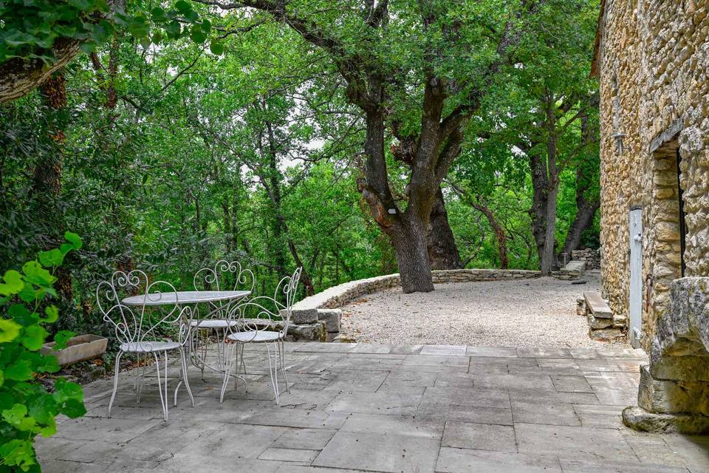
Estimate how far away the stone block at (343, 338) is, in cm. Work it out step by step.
Edge pixels: (332, 339), (356, 339)
Physical span: about 29.1 cm
Span in the image = 356 - 332 = 24 px
Focal length: about 540 px
Distance from the camera = focal length * physical span / span in the image = 540 * 29.1 / 24 = 654.8 cm
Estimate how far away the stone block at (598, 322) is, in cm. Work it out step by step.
Edge pixels: (587, 318), (613, 324)
Physical span: about 30.4 cm
Span in the image = sqrt((613 - 587)^2 + (324 - 318)^2) = 27 px
Distance from the camera = focal length * physical span / span in the image = 540 * 30.4 / 27 = 608.0 cm
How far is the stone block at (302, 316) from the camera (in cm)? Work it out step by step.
Edge pixels: (290, 317), (318, 316)
Physical span: about 31.3 cm
Span in the image = sqrt((318 - 290)^2 + (317 - 316)^2) = 28 px
Distance from the camera = focal length * physical span / span in the image = 540 * 31.3 / 28 = 603.6 cm
